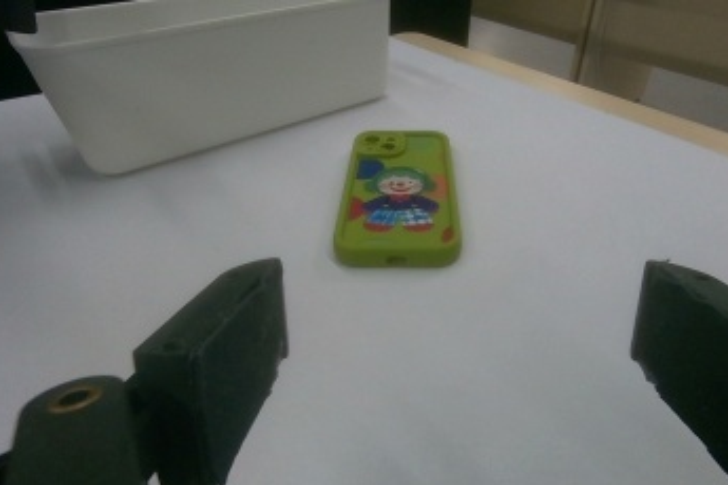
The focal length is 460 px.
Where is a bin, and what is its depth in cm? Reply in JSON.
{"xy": [214, 74], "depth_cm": 34.1}
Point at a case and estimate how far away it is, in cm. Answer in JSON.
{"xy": [399, 199], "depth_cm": 30.1}
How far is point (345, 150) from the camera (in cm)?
37.4
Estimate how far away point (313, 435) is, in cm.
18.9
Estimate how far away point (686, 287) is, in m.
0.079
